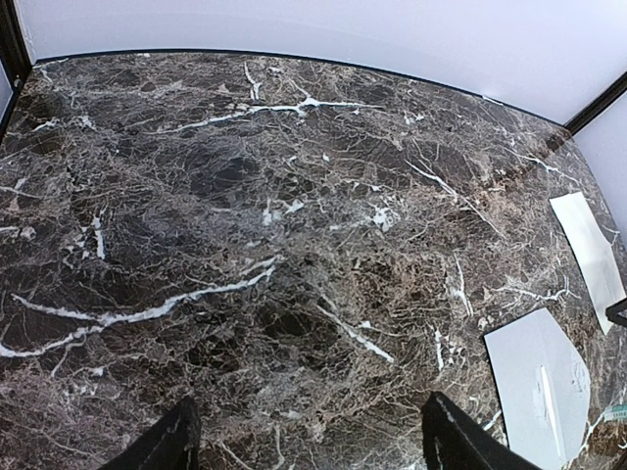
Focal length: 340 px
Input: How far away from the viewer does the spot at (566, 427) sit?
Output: roughly 11.5 in
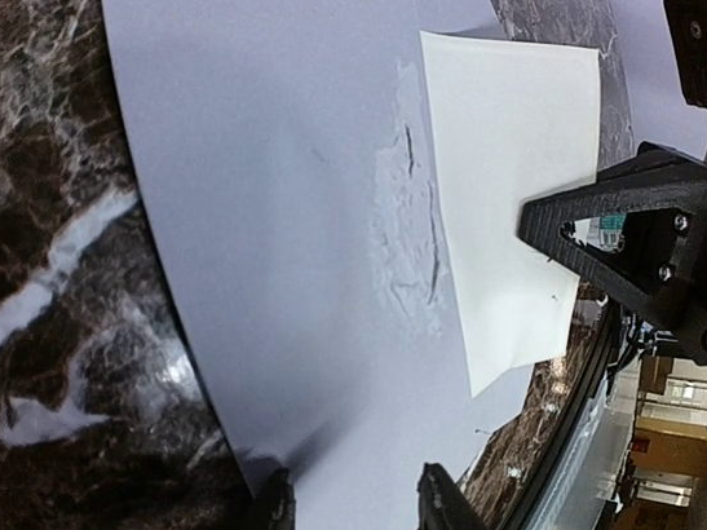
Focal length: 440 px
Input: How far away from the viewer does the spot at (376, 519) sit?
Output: roughly 4.9 in
